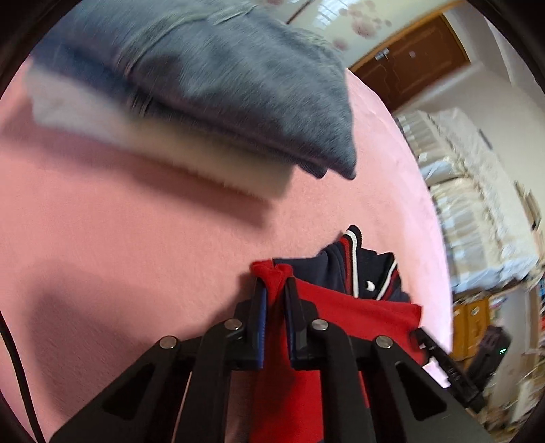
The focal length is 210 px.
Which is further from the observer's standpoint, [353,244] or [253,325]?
[353,244]

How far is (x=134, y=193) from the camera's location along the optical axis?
0.10 meters

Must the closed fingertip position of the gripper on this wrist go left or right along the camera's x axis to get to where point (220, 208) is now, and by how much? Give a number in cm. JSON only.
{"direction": "left", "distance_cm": 3.1}

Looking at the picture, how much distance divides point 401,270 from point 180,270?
285mm

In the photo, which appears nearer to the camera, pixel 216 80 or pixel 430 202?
pixel 216 80

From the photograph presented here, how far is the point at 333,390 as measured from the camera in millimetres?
42

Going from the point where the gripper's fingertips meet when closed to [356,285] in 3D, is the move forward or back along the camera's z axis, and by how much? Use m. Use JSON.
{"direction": "forward", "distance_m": 0.036}

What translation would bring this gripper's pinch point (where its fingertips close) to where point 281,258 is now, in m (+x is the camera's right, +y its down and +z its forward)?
(0.007, -0.017, 0.003)

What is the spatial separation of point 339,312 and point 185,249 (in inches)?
4.55

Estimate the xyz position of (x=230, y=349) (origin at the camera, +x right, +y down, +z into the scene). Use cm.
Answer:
(-1.4, 4.2, 6.4)

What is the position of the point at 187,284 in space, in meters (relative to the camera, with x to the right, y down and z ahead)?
(-0.043, 0.027, 0.098)

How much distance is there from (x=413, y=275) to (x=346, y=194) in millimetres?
198

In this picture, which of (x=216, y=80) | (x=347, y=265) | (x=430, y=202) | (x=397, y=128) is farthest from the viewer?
(x=397, y=128)

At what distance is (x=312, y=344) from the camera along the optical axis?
66 millimetres

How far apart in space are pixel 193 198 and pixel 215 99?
0.07 meters

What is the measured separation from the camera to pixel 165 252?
0.10 m

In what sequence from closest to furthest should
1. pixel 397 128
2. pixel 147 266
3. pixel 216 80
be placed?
pixel 216 80
pixel 147 266
pixel 397 128

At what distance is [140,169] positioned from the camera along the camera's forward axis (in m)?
0.10

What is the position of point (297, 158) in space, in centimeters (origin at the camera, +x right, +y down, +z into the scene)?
(1.3, -3.7, 10.0)

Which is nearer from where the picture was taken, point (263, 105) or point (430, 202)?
point (263, 105)

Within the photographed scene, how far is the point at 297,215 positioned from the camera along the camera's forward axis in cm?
16.5

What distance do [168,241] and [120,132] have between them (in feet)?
0.21

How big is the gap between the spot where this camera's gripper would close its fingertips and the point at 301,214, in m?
0.07

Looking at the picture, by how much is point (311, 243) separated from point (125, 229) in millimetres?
129

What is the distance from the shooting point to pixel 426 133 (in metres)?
1.19

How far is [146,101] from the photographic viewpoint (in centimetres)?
6.5

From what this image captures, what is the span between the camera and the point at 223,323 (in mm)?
73
